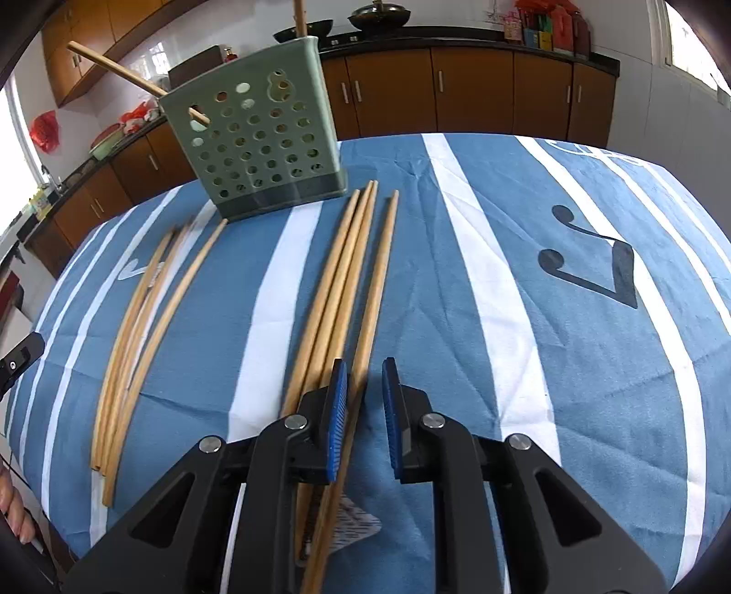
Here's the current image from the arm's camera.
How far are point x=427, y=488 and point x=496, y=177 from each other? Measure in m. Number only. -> 0.258
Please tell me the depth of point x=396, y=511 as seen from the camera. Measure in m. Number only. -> 0.091
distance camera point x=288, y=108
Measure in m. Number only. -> 0.171
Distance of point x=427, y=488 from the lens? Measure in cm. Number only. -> 9.5
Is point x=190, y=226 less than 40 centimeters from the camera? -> yes
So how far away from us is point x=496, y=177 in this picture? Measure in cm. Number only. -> 23.2
